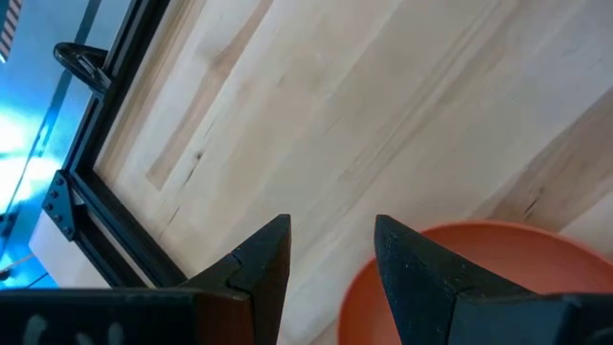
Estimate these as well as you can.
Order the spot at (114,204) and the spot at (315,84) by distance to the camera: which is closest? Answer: the spot at (315,84)
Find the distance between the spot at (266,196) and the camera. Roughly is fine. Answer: approx. 11 inches
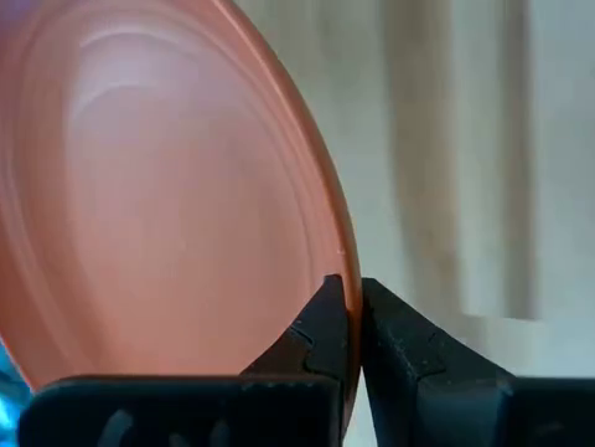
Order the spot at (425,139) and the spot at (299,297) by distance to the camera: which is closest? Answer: the spot at (299,297)
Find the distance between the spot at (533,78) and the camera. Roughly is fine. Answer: approx. 9 inches
